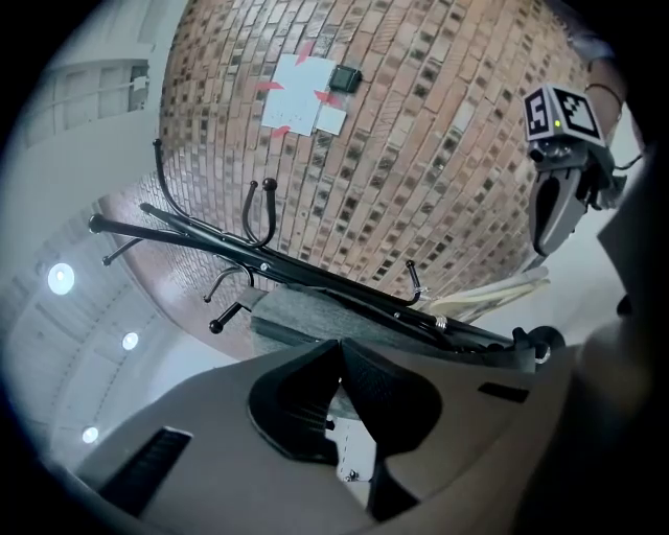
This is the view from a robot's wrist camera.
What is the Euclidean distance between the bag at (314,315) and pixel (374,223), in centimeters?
Roughly 59.8 cm in a straight line.
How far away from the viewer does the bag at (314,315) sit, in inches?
Looks like 5.3 in.
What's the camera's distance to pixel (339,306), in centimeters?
14.2 cm, roughly.
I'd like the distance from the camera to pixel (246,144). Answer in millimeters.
I'd estimate 501 mm.
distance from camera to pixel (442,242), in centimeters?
I'd estimate 65.1 cm.
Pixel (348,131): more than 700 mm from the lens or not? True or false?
False
